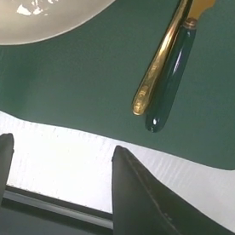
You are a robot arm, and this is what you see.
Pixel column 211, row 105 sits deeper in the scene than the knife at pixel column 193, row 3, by 4.9 cm.
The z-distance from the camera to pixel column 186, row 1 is 20.1 cm.
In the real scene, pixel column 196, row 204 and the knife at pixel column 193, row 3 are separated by 18.7 cm, point to point.
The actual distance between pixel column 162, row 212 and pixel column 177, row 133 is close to 18.3 cm.
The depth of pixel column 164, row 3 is 20.1 cm.
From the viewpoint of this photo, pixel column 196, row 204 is 31.9 cm away.
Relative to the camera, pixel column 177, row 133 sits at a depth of 26.5 cm.
